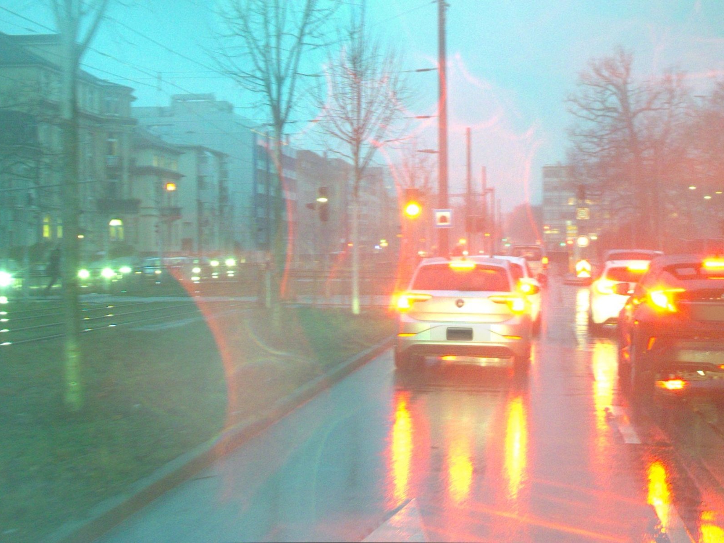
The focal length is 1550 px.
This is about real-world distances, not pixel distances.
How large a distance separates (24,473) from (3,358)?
10.6 m

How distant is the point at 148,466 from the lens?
10.1 meters

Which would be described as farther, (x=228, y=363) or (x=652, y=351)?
(x=228, y=363)

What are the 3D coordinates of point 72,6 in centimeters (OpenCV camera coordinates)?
(-237, -216, 1265)

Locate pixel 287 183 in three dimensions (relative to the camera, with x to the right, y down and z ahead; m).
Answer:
(-1.10, -1.30, 22.79)

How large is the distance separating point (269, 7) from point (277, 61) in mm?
807

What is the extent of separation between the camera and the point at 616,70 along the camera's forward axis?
68.2 meters

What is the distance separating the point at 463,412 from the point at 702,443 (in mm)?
4101

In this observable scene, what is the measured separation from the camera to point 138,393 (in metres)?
15.4

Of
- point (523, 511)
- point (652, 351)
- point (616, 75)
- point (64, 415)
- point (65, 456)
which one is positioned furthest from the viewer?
point (616, 75)

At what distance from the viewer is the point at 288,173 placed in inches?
898

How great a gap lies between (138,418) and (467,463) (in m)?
6.79

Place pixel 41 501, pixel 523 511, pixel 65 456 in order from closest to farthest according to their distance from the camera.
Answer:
pixel 41 501
pixel 65 456
pixel 523 511

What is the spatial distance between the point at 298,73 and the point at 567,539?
15140 mm

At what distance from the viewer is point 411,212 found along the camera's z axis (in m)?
49.6

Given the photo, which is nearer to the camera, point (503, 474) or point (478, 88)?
point (503, 474)

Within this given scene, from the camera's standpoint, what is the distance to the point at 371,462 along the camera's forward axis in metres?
18.9

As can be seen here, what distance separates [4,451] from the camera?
1099 centimetres

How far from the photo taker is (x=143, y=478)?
9.48 m

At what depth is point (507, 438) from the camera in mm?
18813

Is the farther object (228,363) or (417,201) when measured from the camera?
(417,201)

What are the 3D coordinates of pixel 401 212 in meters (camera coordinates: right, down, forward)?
(1.27, -1.87, 49.67)

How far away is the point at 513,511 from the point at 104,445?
8.40m
